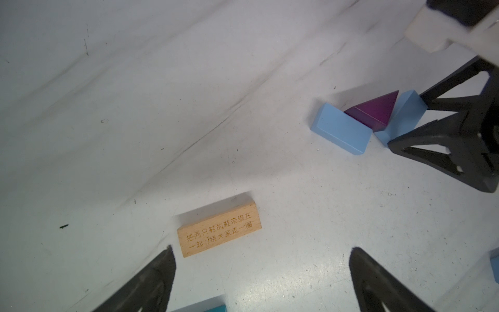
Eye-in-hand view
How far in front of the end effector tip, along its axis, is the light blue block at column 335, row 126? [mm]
113 mm
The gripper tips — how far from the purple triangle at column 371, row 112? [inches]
7 in
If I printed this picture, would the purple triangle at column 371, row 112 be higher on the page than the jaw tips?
yes
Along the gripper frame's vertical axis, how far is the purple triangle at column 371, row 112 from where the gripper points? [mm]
up by 46 mm
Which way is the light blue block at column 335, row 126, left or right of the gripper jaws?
right
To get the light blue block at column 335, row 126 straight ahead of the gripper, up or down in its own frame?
up
